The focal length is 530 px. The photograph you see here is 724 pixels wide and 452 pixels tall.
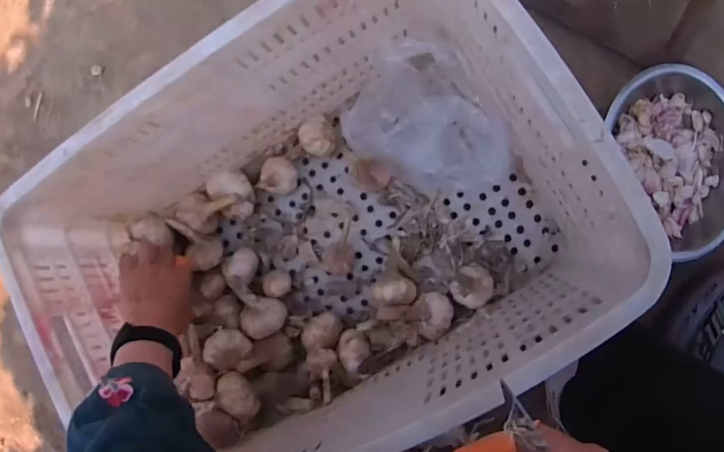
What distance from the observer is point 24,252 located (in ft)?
1.559

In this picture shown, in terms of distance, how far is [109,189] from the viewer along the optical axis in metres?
0.541

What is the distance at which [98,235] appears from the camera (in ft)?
2.020

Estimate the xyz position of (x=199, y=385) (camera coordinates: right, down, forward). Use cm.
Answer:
(-18.7, 19.9, 60.4)

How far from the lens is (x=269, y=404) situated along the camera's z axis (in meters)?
0.620

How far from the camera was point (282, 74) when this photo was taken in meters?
0.515

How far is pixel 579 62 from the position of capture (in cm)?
66.4

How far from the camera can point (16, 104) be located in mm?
825

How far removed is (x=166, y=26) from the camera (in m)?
0.750

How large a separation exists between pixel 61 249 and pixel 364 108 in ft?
1.276

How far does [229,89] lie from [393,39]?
0.205m

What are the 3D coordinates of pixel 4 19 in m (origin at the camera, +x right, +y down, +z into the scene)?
(-0.715, -0.403, 0.831)

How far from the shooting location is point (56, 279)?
1.654 ft

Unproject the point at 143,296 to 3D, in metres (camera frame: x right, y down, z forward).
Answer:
(-0.222, 0.078, 0.514)
